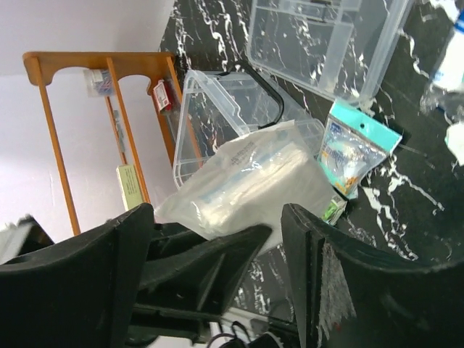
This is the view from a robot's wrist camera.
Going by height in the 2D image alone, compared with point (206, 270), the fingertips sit higher.
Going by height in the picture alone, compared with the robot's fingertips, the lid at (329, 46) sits higher.
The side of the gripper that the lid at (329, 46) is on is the right.
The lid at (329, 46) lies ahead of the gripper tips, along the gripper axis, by 23.1 cm.
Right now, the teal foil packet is 21.1 cm from the gripper tips.
